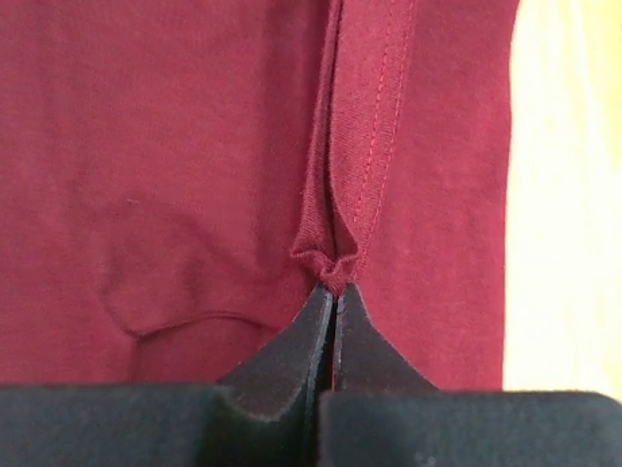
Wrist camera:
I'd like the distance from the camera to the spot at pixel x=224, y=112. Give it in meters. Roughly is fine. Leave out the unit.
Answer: 0.17
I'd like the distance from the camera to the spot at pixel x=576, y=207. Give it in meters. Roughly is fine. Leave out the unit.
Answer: 0.23
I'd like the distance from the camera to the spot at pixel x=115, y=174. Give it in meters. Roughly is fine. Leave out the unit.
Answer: 0.16
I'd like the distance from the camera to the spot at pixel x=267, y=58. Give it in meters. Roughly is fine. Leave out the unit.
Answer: 0.17
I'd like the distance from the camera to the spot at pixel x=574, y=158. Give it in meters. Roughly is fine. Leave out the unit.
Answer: 0.22
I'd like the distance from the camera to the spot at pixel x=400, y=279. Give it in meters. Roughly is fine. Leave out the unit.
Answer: 0.18
